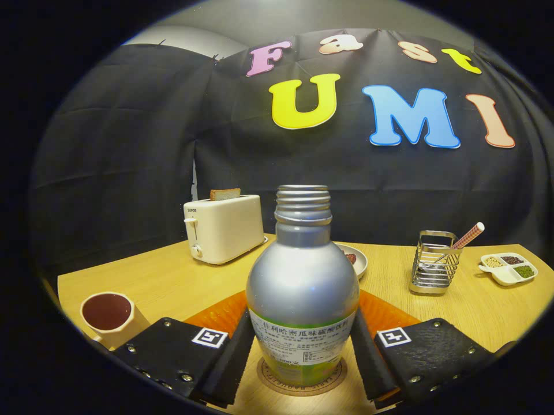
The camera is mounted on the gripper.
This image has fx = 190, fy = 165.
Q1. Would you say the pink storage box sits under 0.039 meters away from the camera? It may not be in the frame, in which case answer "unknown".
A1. unknown

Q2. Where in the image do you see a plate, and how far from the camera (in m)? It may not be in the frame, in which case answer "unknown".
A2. <360, 261>, 0.349 meters

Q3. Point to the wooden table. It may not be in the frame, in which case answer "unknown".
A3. <168, 282>

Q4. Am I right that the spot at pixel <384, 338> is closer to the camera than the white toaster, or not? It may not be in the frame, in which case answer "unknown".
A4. Yes.

